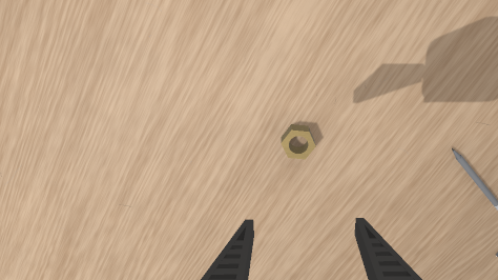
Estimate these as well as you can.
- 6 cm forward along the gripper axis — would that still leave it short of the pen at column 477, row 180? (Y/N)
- Y
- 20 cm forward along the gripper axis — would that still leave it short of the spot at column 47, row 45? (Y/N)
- N
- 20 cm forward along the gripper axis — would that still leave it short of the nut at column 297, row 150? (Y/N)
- N
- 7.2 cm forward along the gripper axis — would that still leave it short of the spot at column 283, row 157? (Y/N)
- Y
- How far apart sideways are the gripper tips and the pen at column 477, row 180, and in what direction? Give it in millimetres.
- Right 208 mm
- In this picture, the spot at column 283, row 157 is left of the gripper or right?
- Left
